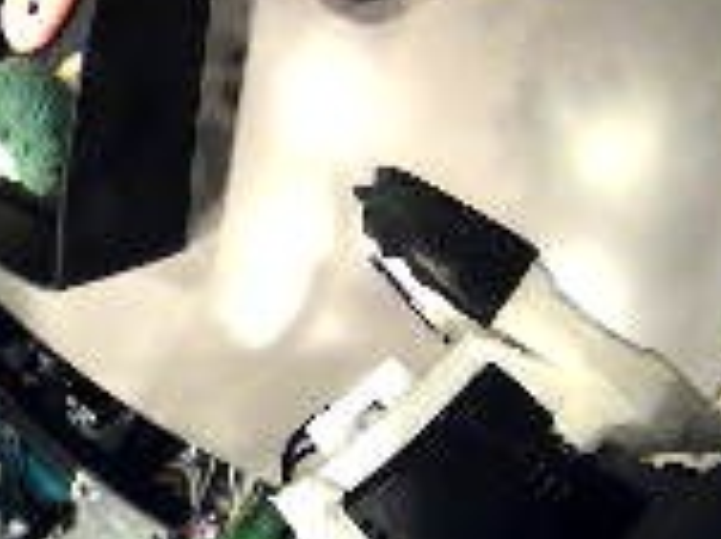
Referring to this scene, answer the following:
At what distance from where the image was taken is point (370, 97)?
24.5 centimetres

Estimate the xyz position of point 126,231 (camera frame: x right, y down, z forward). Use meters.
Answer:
(-0.158, -0.018, 0.215)

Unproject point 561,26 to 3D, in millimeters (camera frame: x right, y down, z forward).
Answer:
(158, -156, 213)

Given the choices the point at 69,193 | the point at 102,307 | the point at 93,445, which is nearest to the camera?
the point at 69,193

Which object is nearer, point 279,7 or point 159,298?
point 279,7

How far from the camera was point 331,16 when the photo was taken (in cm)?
23.0

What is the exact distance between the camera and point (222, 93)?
0.258 metres

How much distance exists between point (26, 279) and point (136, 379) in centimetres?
21.3

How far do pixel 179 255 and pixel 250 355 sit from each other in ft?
0.365

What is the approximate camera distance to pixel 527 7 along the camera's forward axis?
212mm

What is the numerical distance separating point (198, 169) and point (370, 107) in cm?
15.5

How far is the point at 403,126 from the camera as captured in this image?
0.813 ft

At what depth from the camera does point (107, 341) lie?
0.349 metres

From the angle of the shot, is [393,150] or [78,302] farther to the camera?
[78,302]

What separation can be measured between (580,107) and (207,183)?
0.296 metres

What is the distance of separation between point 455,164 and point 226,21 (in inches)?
8.76

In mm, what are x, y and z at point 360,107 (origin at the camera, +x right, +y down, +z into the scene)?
(4, -116, 248)

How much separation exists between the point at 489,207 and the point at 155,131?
0.245 meters

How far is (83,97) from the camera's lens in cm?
14.0

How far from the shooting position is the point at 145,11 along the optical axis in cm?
16.1

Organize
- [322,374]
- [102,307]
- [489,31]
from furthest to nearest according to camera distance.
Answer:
[102,307] → [322,374] → [489,31]

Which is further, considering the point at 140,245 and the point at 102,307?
the point at 102,307

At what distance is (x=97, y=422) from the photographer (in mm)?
391
